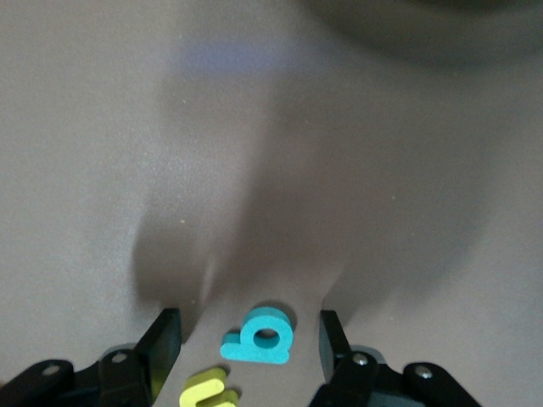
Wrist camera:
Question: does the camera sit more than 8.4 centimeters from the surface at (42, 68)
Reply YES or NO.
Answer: YES.

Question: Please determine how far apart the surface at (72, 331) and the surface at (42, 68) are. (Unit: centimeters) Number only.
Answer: 11.6

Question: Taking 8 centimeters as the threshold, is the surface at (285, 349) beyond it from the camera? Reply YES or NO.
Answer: YES.

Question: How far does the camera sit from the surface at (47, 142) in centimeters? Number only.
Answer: 13.3

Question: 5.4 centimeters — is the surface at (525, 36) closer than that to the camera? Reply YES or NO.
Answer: NO.

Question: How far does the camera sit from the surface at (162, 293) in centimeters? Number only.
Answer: 15.0

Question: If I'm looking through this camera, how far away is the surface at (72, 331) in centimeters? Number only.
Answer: 15.2

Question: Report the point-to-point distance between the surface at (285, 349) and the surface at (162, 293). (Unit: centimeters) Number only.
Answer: 6.2

